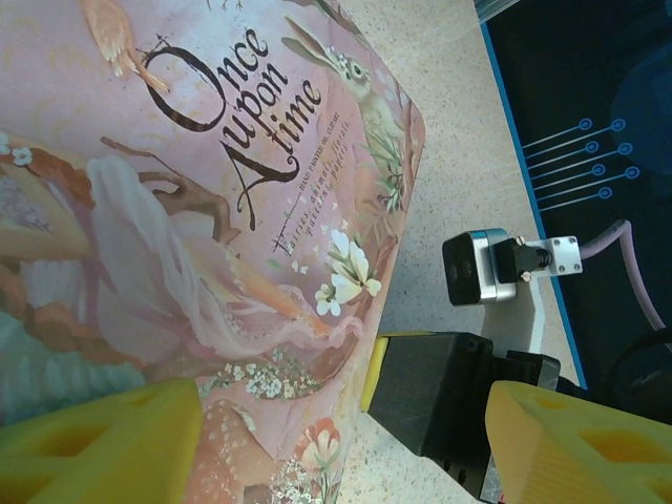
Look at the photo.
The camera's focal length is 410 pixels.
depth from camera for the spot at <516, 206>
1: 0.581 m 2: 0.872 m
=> 1: 0.581 m
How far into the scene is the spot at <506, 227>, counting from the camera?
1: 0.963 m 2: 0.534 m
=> 2: 0.534 m
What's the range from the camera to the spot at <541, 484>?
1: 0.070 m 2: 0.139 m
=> 1: 0.070 m
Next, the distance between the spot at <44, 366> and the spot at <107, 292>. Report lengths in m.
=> 0.021 m
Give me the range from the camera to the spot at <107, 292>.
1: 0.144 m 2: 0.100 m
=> 2: 0.100 m
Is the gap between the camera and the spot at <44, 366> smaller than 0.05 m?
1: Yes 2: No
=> 2: No
